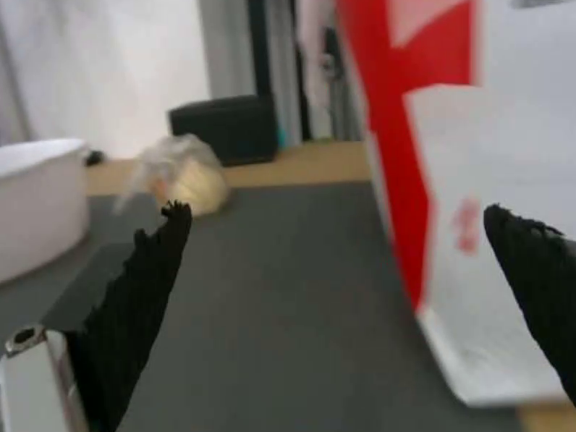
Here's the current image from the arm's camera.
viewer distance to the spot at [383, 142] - 0.22 m
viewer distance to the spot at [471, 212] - 0.17 m
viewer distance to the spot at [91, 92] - 0.92 m
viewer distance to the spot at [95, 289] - 0.08 m
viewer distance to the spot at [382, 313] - 0.28 m
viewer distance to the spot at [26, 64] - 0.94 m
